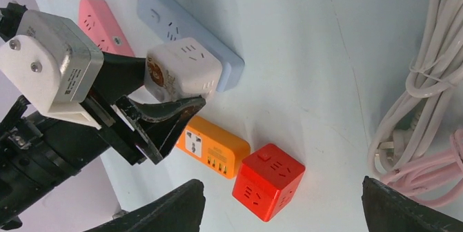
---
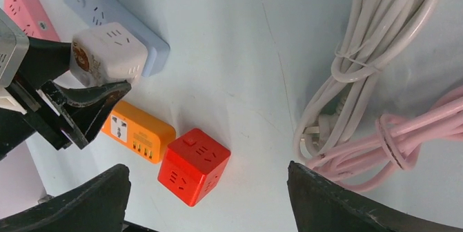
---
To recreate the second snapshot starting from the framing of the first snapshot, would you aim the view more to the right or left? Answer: Right.
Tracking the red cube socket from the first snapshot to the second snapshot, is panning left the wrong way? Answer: No.
